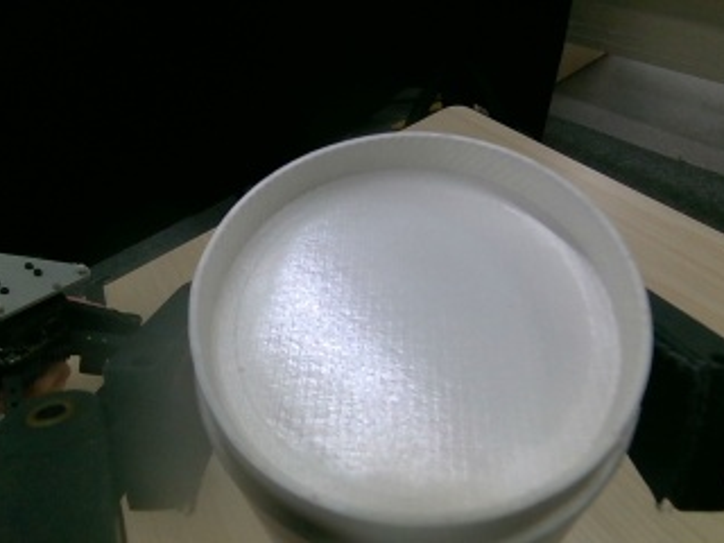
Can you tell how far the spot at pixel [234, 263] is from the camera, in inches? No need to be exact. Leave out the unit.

3

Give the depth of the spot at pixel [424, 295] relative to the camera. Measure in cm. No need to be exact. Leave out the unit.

8

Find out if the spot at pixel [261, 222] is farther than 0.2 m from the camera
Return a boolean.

False

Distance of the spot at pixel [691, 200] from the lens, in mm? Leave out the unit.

1452

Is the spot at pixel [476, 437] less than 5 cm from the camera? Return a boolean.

False

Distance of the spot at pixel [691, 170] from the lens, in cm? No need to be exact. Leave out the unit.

153

